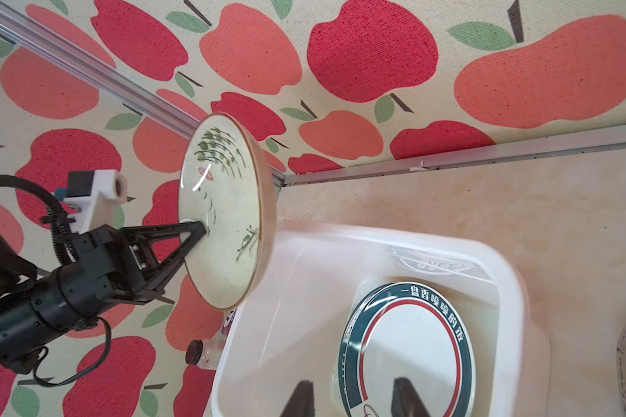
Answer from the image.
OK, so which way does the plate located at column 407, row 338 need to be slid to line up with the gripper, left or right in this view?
Left
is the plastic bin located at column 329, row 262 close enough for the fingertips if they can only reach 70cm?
Yes
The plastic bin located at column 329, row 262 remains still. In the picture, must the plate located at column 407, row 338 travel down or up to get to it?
Up
